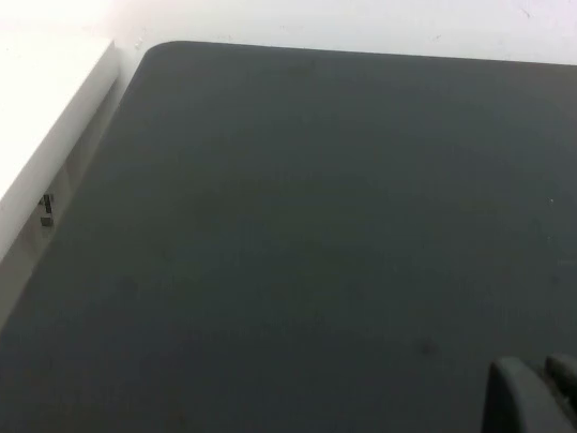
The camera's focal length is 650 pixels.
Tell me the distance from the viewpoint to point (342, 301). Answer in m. Roughly 0.295 m.
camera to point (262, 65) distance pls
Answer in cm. I'd estimate 47.7 cm.
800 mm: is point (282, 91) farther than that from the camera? no
